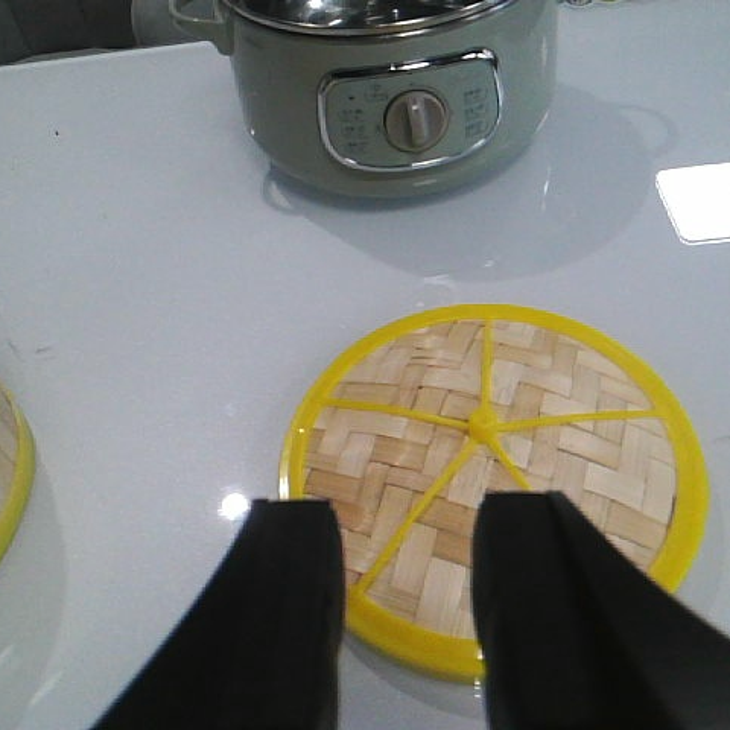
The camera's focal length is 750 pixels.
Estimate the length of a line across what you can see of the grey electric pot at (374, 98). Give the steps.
Actual size ≈ 22.4 cm
Edge pixels: (241, 98), (551, 98)
Size in pixels = 551 − 241 = 310 px
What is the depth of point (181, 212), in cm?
58.0
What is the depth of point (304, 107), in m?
0.493
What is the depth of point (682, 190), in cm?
54.5
